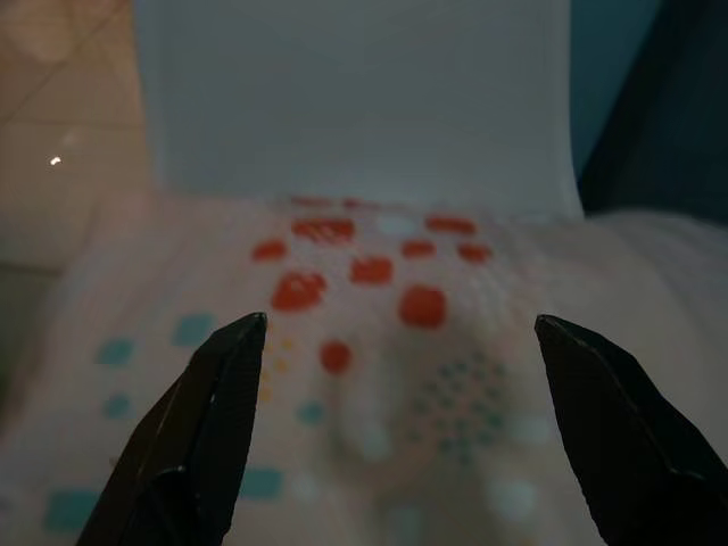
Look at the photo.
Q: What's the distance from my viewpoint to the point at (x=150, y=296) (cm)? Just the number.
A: 31.2
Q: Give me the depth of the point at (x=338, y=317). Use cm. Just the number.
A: 29.0
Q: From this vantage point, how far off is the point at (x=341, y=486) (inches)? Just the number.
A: 9.7
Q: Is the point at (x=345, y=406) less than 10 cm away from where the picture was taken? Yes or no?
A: no
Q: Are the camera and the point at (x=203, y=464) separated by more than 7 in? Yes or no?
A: no
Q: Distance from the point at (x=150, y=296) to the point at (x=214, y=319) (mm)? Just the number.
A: 52
